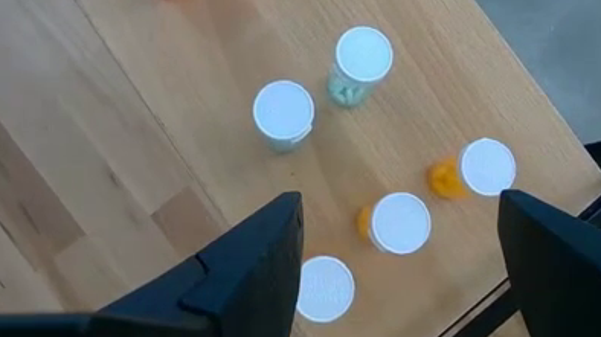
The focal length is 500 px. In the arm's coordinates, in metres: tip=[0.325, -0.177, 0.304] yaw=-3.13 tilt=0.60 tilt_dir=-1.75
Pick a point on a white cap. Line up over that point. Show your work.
White cap: at (327, 287)
Going straight down, the gripper lands at: (340, 227)
Offset right in the image: about -0.010 m
Offset up in the image: about -0.026 m
Image right, in the arm's axes = (cos(yaw), sin(yaw)) = (cos(-3.13), sin(-3.13)) = (-1.000, -0.012)
Image up, in the arm's axes = (-sin(yaw), cos(yaw)) = (0.012, -1.000)
Move = offset right * image right + offset up * image up = -0.010 * (-1.000, -0.012) + (-0.026) * (0.012, -1.000) = (0.010, 0.026) m
New position = tip + move = (0.325, -0.177) + (0.010, 0.026) = (0.335, -0.151) m
Distance to move = sqrt(0.010^2 + 0.026^2) = 0.028 m
Lined up before the move (within 0.02 m)? 0.028 >= 0.02, so no
